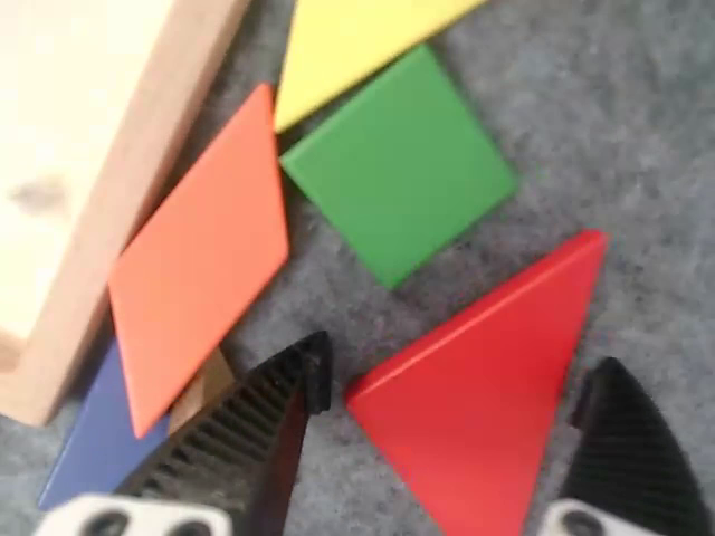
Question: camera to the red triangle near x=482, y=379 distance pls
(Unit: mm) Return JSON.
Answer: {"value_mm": 117}

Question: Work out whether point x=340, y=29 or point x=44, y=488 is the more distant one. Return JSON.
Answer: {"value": "point x=44, y=488"}

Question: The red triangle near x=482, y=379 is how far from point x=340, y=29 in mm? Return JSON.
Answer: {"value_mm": 80}

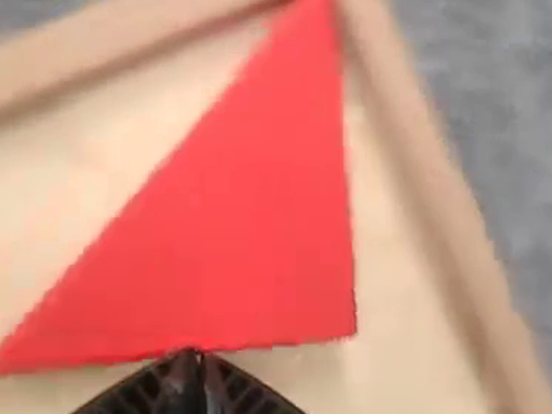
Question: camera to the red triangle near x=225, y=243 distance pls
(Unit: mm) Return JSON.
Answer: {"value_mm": 131}

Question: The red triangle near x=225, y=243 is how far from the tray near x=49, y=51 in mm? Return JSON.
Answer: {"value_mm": 48}

